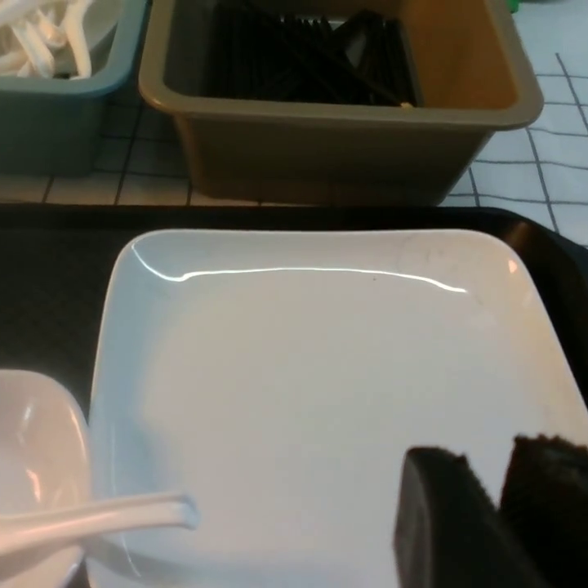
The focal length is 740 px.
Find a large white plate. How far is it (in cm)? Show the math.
Location: (311, 352)
Edges: (91, 409), (585, 409)
Size in the image = 585 - 91 = 494 px
True size ≈ 25.6 cm
Depth = focal length × true size / size in the image = 740 × 25.6 / 494 = 38.3 cm
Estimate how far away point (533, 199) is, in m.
0.53
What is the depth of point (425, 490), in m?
0.10
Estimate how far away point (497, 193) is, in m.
0.53
